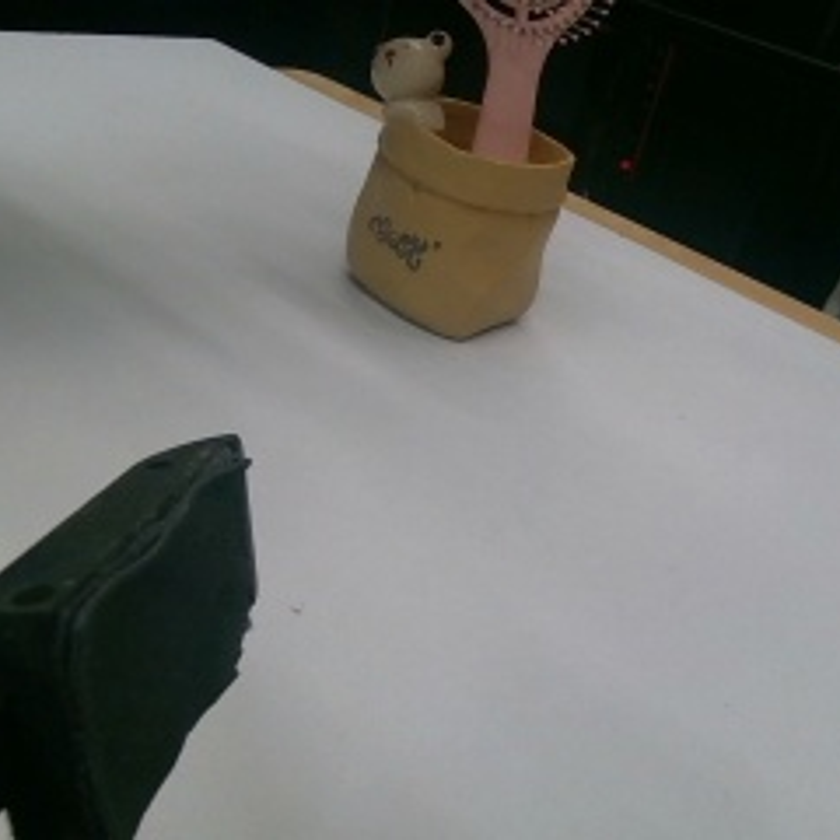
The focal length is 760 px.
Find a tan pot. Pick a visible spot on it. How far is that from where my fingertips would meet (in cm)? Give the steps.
Where the fingertips would meet: pixel (573, 464), depth ≈ 11.2 cm
Tan pot: pixel (456, 211), depth ≈ 28.6 cm
Ahead = object depth - fingertip depth = 28.6 - 11.2 = 17.4 cm
Right of the fingertips ≈ -3.0 cm
Down from the fingertips ≈ -8.5 cm
Straight-line distance = √(ahead² + right² + down²) = √(17.4² + (-3.0)² + (-8.5)²) = 19.6 cm
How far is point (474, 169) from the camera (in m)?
0.277
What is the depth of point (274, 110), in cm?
51.2
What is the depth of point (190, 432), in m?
0.231
